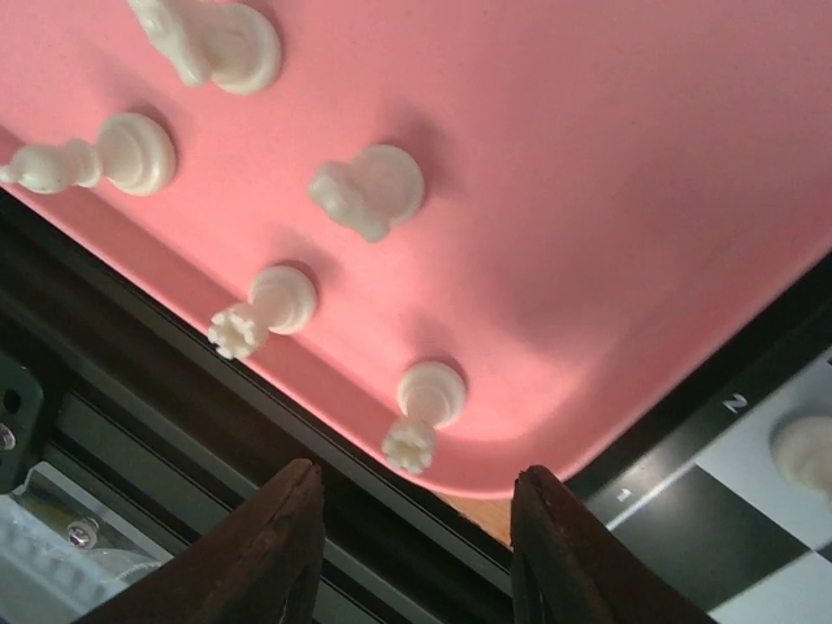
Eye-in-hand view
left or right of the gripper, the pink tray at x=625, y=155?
Right!
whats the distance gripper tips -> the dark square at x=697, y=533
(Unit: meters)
About 0.067 m.
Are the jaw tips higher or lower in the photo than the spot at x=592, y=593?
In the photo, the jaw tips appear higher than the spot at x=592, y=593.
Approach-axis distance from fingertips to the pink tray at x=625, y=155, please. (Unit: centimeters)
Close to 3.4 cm.
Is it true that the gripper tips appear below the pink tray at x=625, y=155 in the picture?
Yes.
